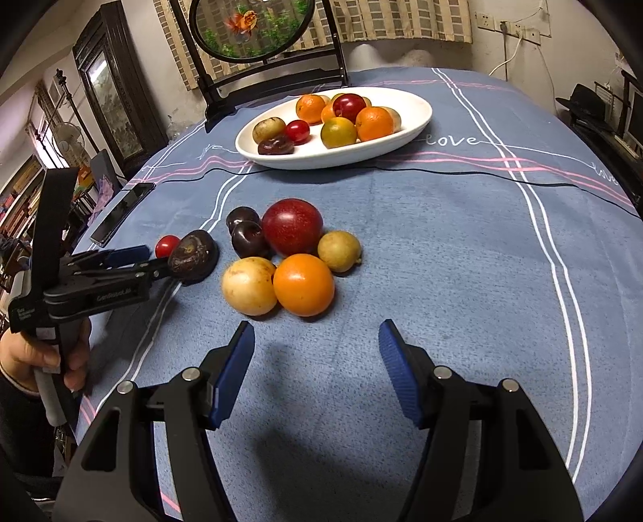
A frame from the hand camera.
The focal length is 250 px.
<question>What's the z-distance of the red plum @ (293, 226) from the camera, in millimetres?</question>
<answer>152 millimetres.</answer>
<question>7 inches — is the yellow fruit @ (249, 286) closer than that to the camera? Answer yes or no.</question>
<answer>Yes.</answer>
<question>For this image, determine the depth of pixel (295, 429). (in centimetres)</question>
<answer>10.5 centimetres.</answer>
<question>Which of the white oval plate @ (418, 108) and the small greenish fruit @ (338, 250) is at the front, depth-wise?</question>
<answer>The small greenish fruit.</answer>
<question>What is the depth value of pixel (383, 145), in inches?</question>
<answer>7.8 inches.</answer>
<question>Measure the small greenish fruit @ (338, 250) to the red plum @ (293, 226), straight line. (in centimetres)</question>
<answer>3.2 centimetres.</answer>
